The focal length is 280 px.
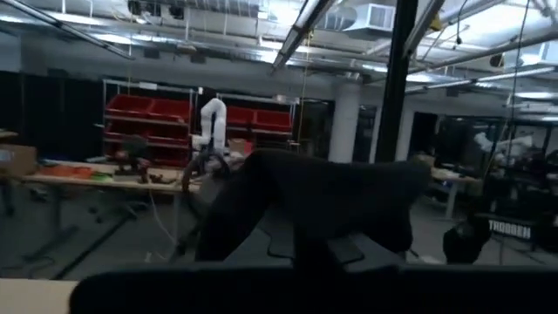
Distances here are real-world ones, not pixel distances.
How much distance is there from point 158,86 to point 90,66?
92.6 centimetres

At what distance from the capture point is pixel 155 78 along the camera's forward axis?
3.976 metres

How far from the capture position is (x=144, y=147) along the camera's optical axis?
3.004 metres

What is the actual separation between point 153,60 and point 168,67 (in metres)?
0.228

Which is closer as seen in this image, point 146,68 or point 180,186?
point 180,186

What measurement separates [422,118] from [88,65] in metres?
4.822

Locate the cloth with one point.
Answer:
(323, 201)

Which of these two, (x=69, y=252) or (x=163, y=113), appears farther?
(x=163, y=113)

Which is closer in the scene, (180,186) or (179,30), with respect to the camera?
(180,186)

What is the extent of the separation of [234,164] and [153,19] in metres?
2.198

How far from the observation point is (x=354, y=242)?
67 mm

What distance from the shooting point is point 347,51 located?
3.662 meters

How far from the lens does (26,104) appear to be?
3.437 metres

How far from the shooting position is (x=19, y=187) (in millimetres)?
3964

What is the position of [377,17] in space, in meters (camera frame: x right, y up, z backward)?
(0.941, 1.388, -2.725)

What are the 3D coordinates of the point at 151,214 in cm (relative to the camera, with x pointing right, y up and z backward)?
(-175.3, -73.4, -379.0)

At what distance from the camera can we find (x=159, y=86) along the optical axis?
13.082 feet

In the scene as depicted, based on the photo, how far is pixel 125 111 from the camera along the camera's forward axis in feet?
11.220
